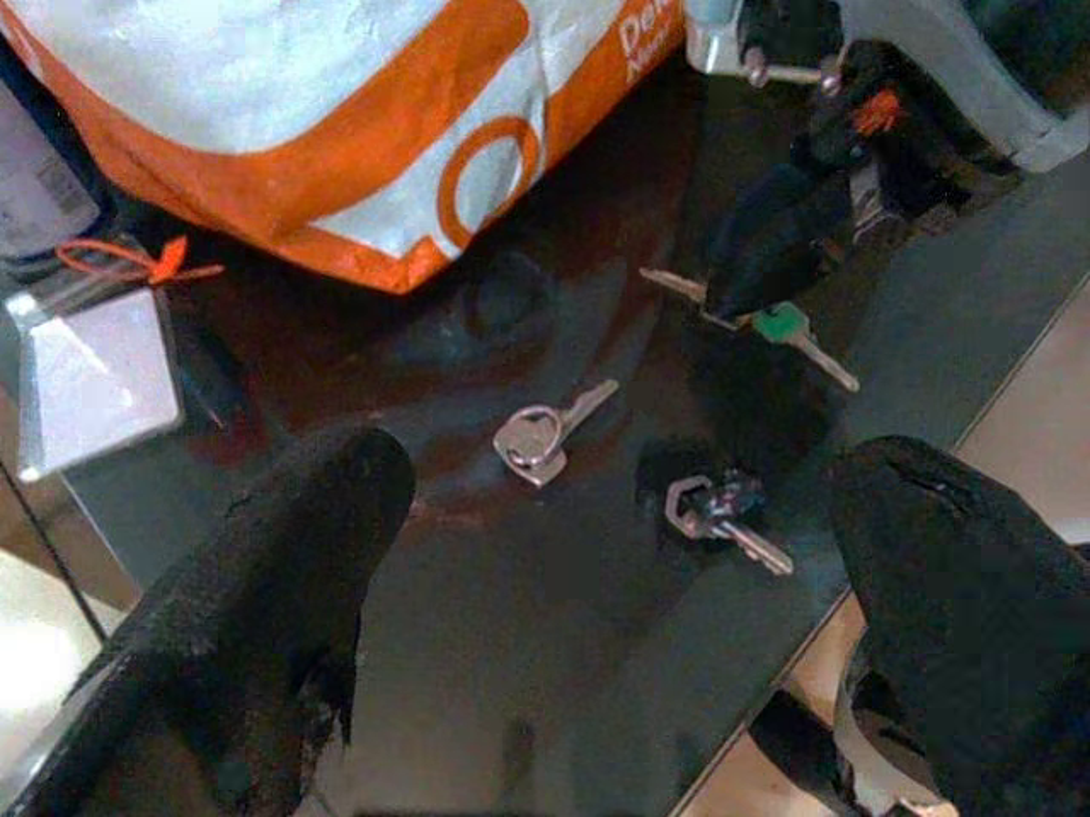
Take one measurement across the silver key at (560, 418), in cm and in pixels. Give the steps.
Real span: about 4.4 cm
Endpoints: (510, 469), (591, 388)
Span in the image = sqrt((591 - 510)^2 + (469 - 388)^2) = 115 px
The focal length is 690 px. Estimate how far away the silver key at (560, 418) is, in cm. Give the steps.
Distance from the camera = focal length * real span / span in the image = 690 * 4.4 / 115 = 26.4 cm
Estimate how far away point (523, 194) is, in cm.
32.7
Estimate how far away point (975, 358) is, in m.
0.263
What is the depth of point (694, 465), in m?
0.246
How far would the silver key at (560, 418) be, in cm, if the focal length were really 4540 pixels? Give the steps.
Distance from the camera = focal length * real span / span in the image = 4540 * 4.4 / 115 = 173.7 cm
